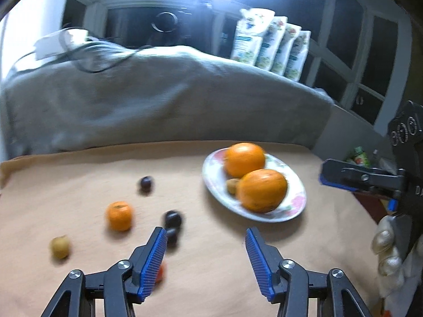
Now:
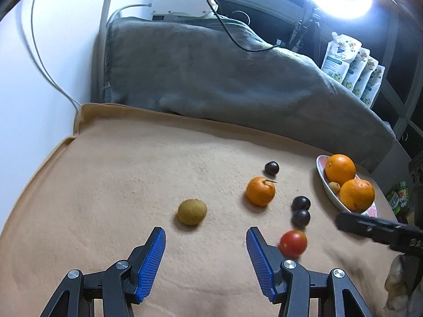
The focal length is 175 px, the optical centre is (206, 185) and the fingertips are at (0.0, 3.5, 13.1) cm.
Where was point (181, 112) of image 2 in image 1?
[69, 149]
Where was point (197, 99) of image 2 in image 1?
[77, 133]
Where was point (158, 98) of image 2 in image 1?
[50, 141]
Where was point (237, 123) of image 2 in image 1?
[120, 143]
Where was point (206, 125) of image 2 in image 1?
[91, 154]
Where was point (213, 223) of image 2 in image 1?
[80, 254]
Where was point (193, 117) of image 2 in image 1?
[79, 150]
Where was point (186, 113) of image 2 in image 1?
[72, 148]
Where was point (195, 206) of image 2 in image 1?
[56, 244]
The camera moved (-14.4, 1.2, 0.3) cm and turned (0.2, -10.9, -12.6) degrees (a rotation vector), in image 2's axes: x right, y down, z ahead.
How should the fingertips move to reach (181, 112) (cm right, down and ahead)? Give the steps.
In image 1: (69, 149)
Lens distortion: too large to triangulate
Depth by eye ≈ 29.5 cm
Right of the camera ≈ -4.4 cm
Down from the camera ≈ -13.0 cm
From the fingertips = (right, down, depth) − fingertips = (-4.4, -13.0, 29.5) − (0.0, 3.5, 13.1) = (-4.4, -16.5, 16.4) cm
Between the fingers? no
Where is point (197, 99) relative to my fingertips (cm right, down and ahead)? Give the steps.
In image 1: (77, 133)
Lens distortion: too large to triangulate
Depth by eye ≈ 27.9 cm
Right of the camera ≈ -1.4 cm
Down from the camera ≈ -14.8 cm
From the fingertips = (right, down, depth) − fingertips = (-1.4, -14.8, 27.9) − (0.0, 3.5, 13.1) = (-1.4, -18.3, 14.8) cm
Between the fingers? no
